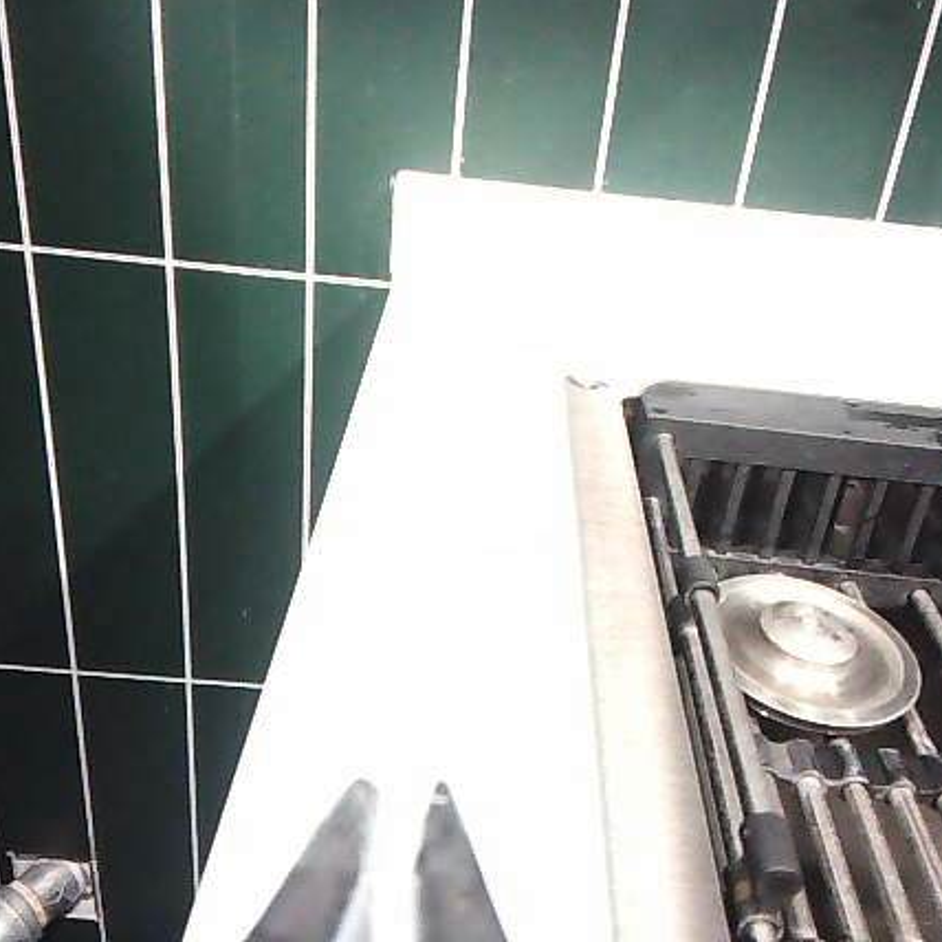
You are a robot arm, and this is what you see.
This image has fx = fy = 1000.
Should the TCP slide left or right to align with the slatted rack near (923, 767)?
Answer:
Right.
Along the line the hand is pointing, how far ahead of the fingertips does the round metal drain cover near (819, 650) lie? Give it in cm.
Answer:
The round metal drain cover near (819, 650): 23 cm.
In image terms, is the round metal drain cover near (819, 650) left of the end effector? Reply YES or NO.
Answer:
NO.
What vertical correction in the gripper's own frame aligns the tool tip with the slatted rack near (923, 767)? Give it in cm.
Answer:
Move the gripper 20 cm down.
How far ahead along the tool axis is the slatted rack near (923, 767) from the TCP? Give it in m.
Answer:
About 0.18 m along the axis.
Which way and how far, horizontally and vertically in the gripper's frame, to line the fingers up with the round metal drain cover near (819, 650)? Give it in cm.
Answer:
Go 13 cm right and 18 cm down.
